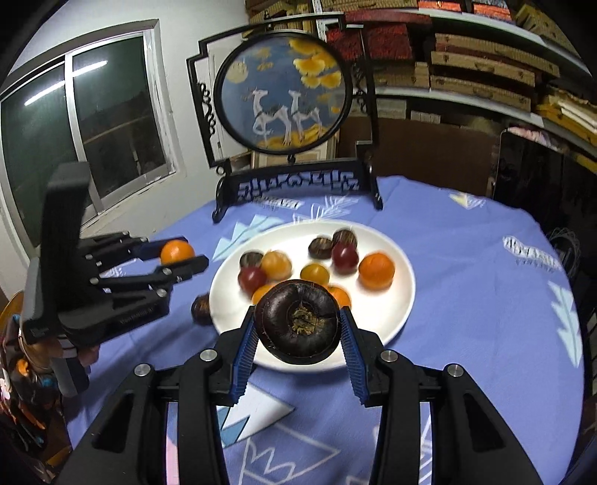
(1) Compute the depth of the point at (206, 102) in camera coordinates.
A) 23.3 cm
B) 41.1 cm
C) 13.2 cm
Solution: B
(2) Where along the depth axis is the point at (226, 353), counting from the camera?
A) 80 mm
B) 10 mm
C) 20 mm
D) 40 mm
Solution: A
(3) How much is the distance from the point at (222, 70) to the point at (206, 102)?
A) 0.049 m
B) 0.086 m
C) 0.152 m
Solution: B
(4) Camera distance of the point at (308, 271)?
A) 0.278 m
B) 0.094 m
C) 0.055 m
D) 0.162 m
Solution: A
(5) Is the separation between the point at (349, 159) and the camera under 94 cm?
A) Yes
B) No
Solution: A
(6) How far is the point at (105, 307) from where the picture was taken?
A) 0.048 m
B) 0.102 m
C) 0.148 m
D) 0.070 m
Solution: B
